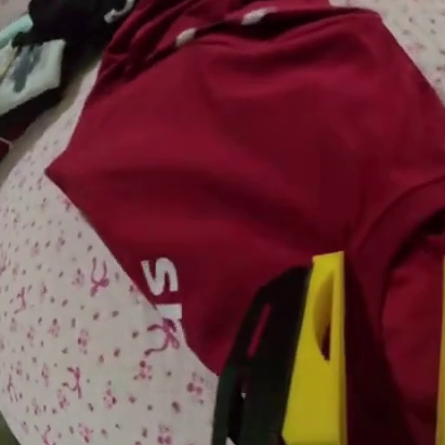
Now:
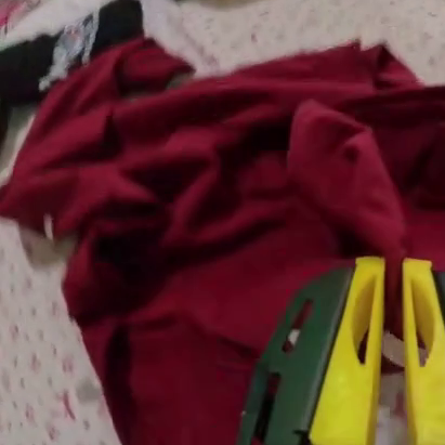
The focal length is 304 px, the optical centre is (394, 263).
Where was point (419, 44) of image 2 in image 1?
out of view
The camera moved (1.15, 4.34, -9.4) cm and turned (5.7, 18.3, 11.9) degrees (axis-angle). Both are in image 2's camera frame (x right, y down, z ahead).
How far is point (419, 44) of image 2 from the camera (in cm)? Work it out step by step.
Same point in image 1: out of view, so can't triangulate
Depth ~ 49.0 cm
